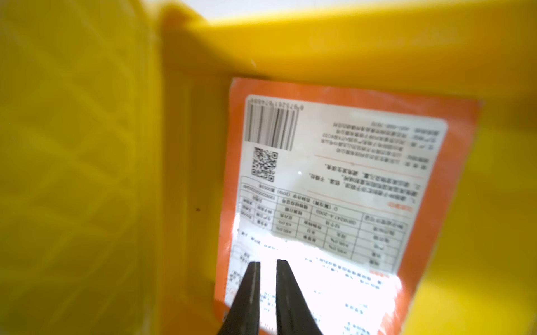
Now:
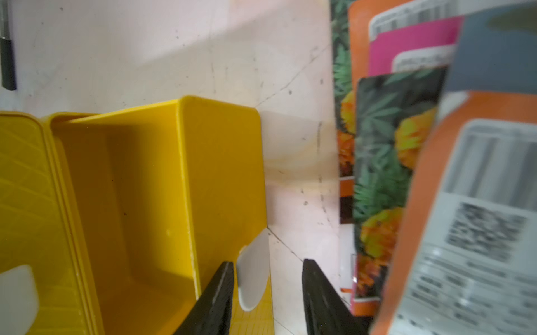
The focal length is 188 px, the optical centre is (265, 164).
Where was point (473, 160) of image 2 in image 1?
moved
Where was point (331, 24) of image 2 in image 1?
out of view
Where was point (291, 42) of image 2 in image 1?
out of view
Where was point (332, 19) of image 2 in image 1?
out of view
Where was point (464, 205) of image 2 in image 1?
moved
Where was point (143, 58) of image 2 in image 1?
out of view
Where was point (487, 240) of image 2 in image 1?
moved
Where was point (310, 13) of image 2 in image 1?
out of view
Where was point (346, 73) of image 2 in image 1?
out of view
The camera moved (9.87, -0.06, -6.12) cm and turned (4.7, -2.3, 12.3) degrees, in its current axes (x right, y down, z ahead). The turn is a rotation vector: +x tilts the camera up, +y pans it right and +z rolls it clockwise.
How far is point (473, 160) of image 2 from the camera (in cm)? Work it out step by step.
Same point in image 1: it moved, so can't triangulate
Estimated depth ≈ 6.7 cm
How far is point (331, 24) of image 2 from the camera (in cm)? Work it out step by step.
Same point in image 1: out of view, so can't triangulate
Estimated depth ≈ 10.3 cm
